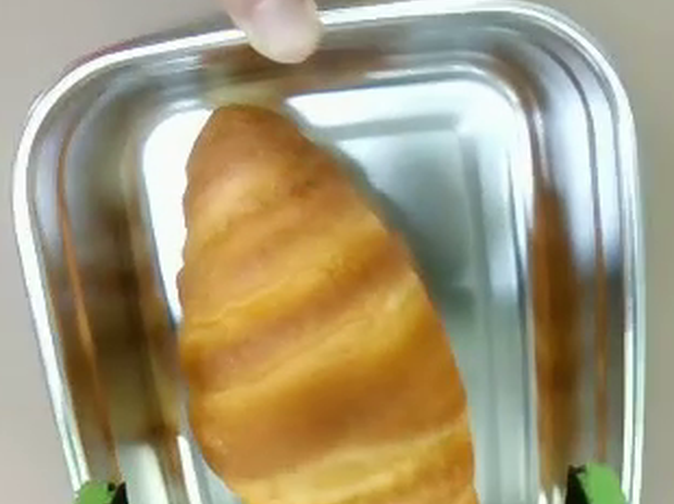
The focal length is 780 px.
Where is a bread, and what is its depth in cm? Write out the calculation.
Position in the image: (318, 366)
Edge pixels: (185, 379), (447, 339)
Apparent size = sqrt((447 - 185)^2 + (379 - 339)^2) = 265 px
Actual size: about 6.0 cm
Depth = focal length * actual size / apparent size = 780 * 6.0 / 265 = 17.7 cm
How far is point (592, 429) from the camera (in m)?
0.181
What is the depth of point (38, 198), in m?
0.155
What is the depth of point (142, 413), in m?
0.203
